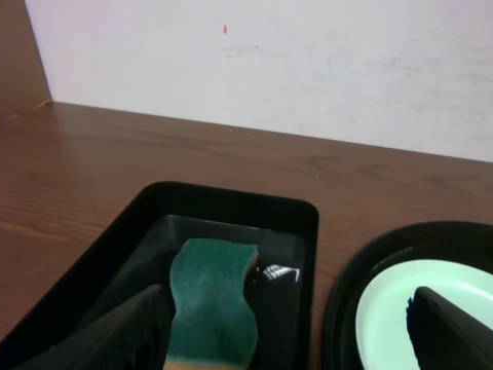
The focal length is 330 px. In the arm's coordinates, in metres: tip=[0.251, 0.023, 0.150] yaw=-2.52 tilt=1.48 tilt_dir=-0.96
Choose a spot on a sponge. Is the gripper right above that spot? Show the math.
Sponge: pixel (213, 299)
Where the gripper would land: below the picture
Offset right in the picture ≈ -0.046 m
Offset up in the picture ≈ 0.108 m
Picture right, in the arm's axes = (cos(yaw), sin(yaw)) = (cos(-2.52), sin(-2.52)) = (-0.813, -0.582)
Picture up, in the arm's axes = (-sin(yaw), cos(yaw)) = (0.582, -0.813)
Move = offset right × picture right + offset up × picture up = -0.046 × (-0.813, -0.582) + 0.108 × (0.582, -0.813) = (0.100, -0.061) m
Target = tip + move = (0.251, 0.023) + (0.100, -0.061) = (0.351, -0.038) m
Distance to move = √(0.100² + (-0.061)²) = 0.117 m
Lined up (within 0.02 m)? 0.117 ≥ 0.02, so no
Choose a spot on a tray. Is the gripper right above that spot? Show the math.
Tray: pixel (288, 210)
Where the gripper would land: below the picture
Offset right in the picture ≈ 0.010 m
Offset up in the picture ≈ 0.232 m
Picture right, in the arm's axes = (cos(yaw), sin(yaw)) = (cos(-2.52), sin(-2.52)) = (-0.813, -0.582)
Picture up, in the arm's axes = (-sin(yaw), cos(yaw)) = (0.582, -0.813)
Move = offset right × picture right + offset up × picture up = 0.010 × (-0.813, -0.582) + 0.232 × (0.582, -0.813) = (0.127, -0.194) m
Target = tip + move = (0.251, 0.023) + (0.127, -0.194) = (0.378, -0.171) m
Distance to move = √(0.127² + (-0.194)²) = 0.232 m
Lined up (within 0.02 m)? 0.232 ≥ 0.02, so no
